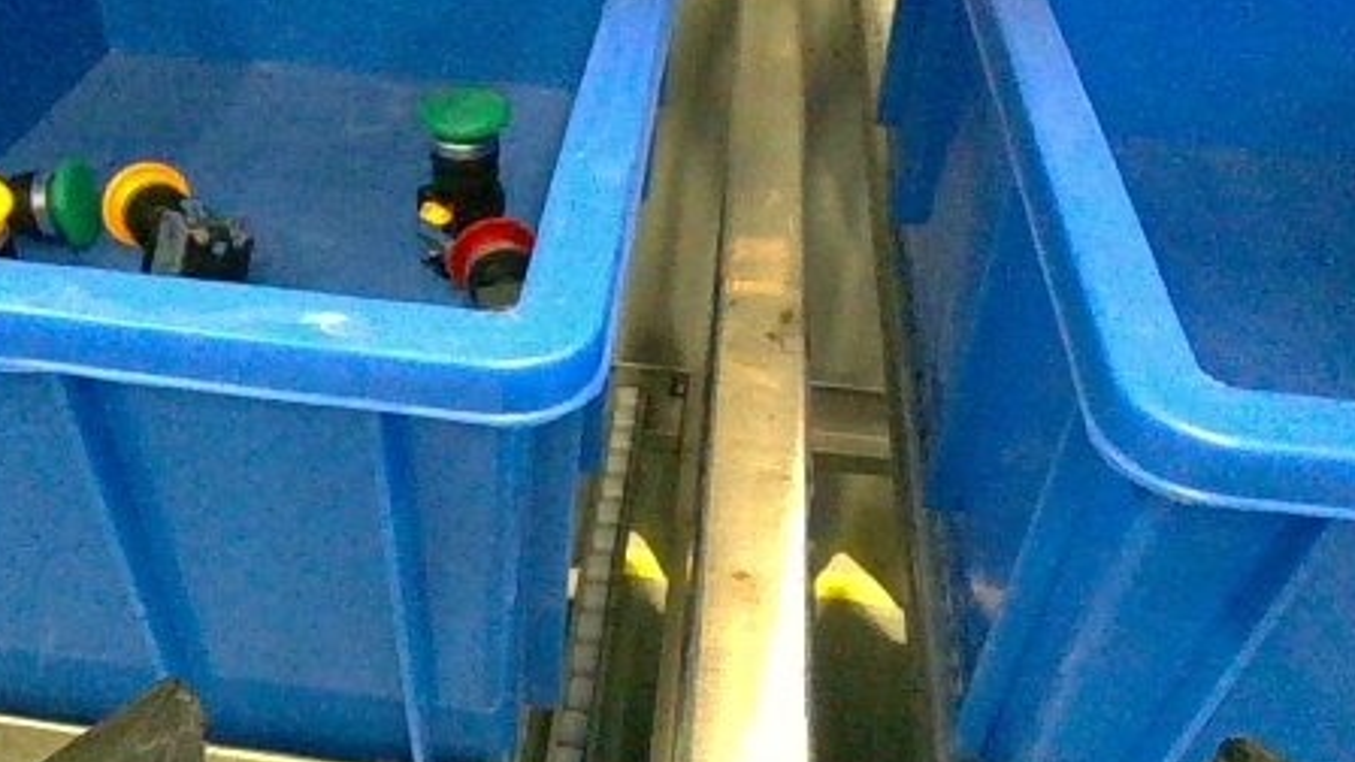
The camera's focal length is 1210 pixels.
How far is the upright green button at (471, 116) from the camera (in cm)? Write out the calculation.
Actual size ≈ 4.1 cm
Edges: (418, 116), (509, 116)
Apparent size = 509 − 418 = 91 px
Distance = focal length × actual size / apparent size = 1210 × 4.1 / 91 = 54.5 cm
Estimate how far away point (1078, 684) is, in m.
0.275
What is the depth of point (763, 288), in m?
0.460
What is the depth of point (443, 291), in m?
0.539
